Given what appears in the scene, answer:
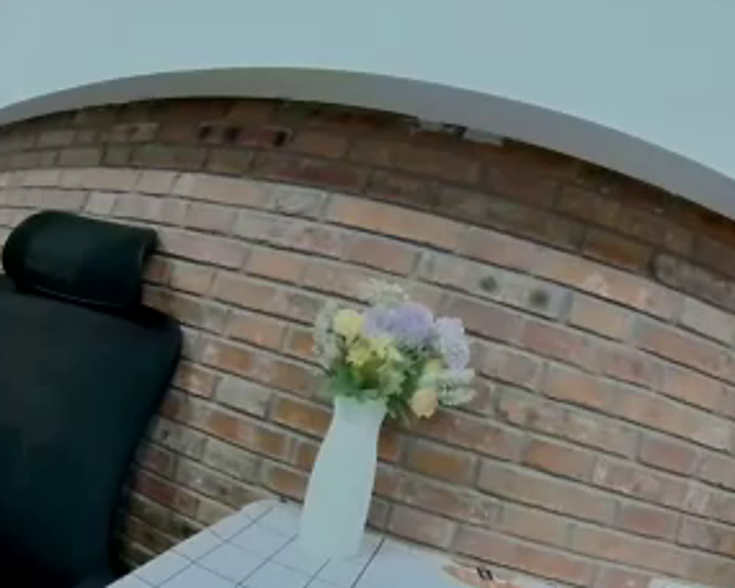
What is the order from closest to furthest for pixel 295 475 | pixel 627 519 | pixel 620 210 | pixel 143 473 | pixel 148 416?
pixel 627 519, pixel 620 210, pixel 295 475, pixel 148 416, pixel 143 473

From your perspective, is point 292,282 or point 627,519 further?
point 292,282

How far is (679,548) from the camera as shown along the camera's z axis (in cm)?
39.7

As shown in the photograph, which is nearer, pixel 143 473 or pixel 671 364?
pixel 671 364

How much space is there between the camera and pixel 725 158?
40.0cm

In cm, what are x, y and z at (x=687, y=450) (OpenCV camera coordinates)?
(49.3, 22.1, 43.6)

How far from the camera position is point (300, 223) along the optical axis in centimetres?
72.4

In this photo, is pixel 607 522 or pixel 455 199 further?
pixel 455 199

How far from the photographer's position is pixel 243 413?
2.257 ft

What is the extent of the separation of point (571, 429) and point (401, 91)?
573mm

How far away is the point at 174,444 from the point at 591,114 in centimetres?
88.1

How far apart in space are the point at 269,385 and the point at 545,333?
466mm

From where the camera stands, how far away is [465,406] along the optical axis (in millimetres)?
566

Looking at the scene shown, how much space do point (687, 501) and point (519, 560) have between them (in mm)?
305

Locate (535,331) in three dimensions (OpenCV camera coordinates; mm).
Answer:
(251, 48, 559)

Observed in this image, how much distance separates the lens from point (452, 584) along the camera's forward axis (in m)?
0.44

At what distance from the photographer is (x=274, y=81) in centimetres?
68.1

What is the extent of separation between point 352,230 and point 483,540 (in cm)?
55.5

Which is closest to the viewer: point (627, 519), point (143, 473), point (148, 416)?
point (627, 519)

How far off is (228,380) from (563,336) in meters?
0.58

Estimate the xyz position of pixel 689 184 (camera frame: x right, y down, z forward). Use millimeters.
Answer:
(442, -195, 457)

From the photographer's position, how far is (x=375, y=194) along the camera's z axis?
0.69m

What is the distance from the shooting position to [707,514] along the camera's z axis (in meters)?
0.40
